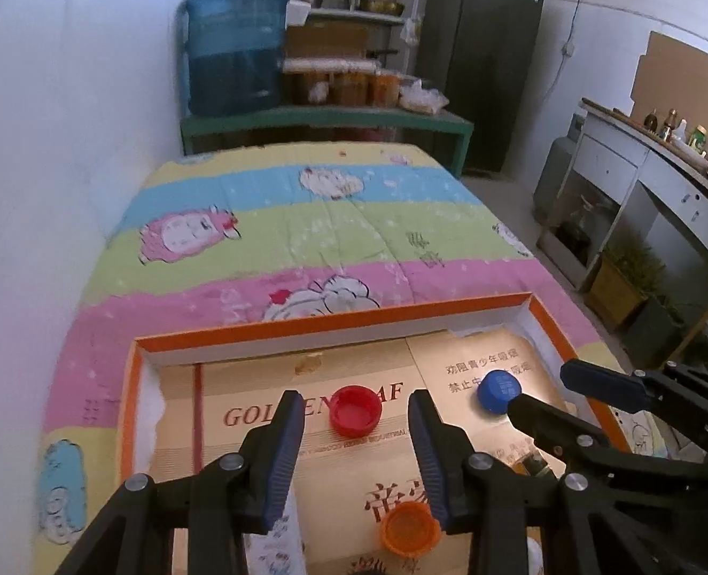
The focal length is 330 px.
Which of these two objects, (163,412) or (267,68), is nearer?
(163,412)

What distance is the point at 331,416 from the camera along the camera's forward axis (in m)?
0.174

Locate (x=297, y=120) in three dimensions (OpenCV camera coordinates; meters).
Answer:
(-0.143, -0.426, 0.749)

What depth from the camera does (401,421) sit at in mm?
185

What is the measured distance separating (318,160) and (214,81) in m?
0.476

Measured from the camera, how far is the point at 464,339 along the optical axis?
0.783 feet

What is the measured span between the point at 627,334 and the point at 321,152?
124.6 cm

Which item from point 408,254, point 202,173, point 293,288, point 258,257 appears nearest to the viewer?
point 293,288

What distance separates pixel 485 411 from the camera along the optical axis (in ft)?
0.632

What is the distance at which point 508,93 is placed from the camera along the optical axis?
5.369ft

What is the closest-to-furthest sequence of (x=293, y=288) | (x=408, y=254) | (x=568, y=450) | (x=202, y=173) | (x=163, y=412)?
(x=568, y=450)
(x=163, y=412)
(x=293, y=288)
(x=408, y=254)
(x=202, y=173)

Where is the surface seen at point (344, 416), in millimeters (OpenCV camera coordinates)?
(-5, 75, 181)

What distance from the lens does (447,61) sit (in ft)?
4.801

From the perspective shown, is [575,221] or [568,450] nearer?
[568,450]

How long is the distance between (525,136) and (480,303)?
7.307ft

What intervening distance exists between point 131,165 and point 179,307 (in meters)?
0.318

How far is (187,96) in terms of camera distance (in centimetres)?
67.1

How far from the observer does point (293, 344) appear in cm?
21.1

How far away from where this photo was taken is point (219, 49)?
609mm

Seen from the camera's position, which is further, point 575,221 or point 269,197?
point 575,221

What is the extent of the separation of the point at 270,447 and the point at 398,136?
2372 millimetres

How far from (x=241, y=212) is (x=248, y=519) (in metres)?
0.344

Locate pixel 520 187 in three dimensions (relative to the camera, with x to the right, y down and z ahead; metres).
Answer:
(1.138, -0.709, 1.992)
